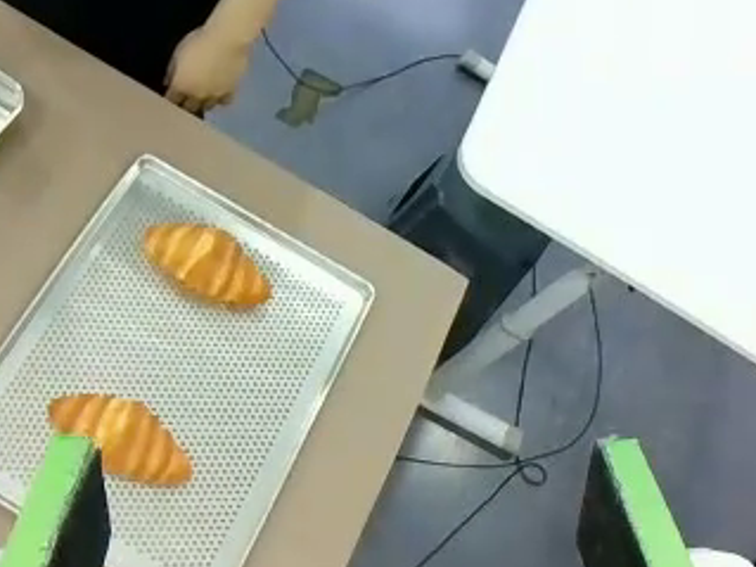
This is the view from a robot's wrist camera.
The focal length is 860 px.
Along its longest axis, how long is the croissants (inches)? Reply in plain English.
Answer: Around 5.1 inches, longest side.
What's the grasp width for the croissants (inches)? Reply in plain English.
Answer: About 3.2 inches.
